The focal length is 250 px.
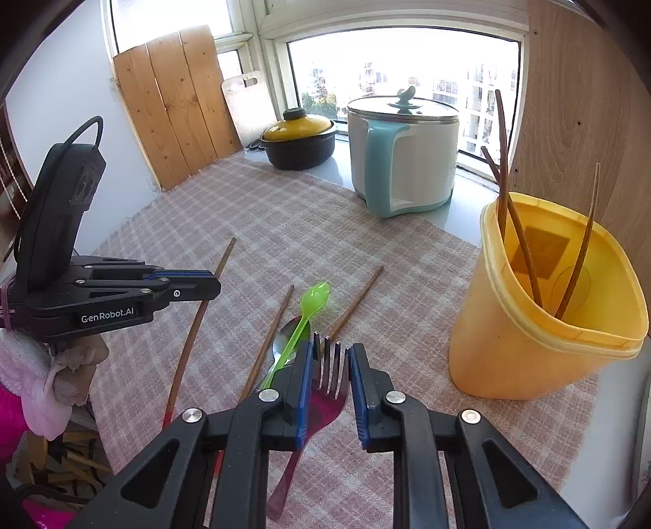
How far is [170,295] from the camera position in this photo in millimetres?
142

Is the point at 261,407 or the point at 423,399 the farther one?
the point at 423,399

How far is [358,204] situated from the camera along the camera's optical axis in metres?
0.375

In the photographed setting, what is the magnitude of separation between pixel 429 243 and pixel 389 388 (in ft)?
0.859

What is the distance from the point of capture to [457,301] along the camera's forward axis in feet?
0.814

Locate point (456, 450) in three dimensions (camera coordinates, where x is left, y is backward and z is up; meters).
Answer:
(-0.042, -0.060, -0.054)

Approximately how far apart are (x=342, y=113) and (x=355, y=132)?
40.5 centimetres

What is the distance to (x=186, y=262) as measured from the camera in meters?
0.347

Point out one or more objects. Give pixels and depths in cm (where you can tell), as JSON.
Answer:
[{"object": "yellow lid", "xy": [299, 129], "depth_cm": 42.2}, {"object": "fork", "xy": [328, 366]}, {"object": "green plastic spoon", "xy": [303, 322], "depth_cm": 24.1}, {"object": "metal spoon", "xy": [287, 338], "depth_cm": 23.8}]

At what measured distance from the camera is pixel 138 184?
1.595ft

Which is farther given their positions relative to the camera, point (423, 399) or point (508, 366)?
point (423, 399)

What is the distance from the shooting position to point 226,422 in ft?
0.227

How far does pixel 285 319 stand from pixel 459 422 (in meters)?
0.218

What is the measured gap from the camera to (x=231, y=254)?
341mm

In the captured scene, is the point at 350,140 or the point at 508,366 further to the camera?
the point at 350,140

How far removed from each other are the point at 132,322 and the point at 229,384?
0.139m

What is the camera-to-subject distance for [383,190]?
0.914 ft

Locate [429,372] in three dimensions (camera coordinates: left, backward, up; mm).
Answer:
(-93, -207, -82)
